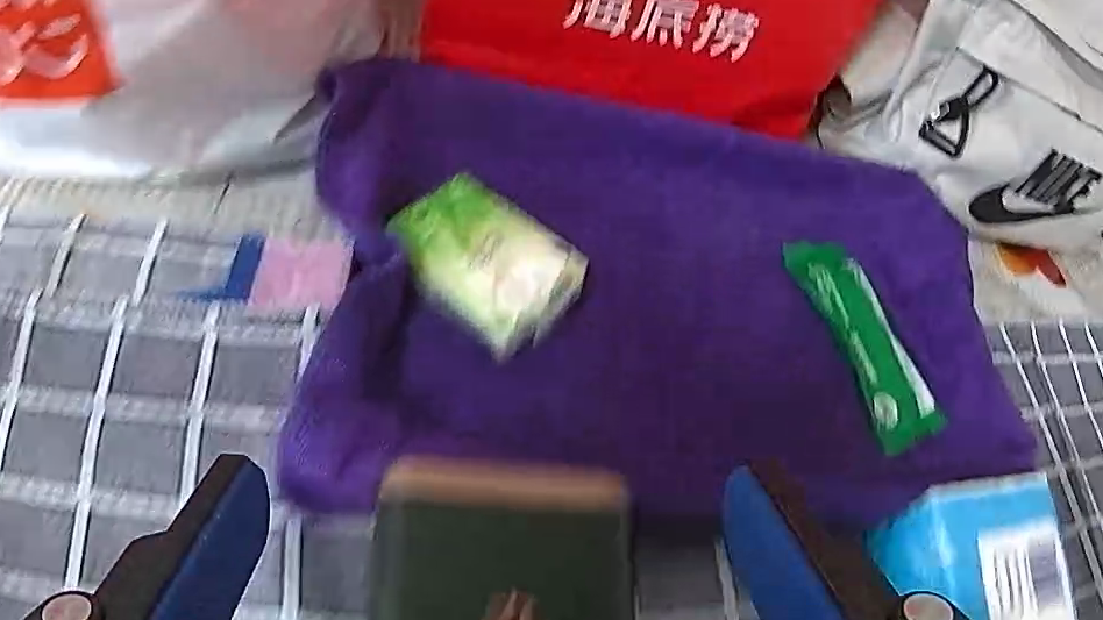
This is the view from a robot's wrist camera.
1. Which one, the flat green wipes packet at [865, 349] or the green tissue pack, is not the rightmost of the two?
The green tissue pack.
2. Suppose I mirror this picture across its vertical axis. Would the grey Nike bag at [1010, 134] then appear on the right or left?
Left.
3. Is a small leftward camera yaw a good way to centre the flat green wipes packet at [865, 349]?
No.
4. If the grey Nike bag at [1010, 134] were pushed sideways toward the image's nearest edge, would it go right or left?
Right.
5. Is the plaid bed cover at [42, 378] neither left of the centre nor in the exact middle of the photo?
No.
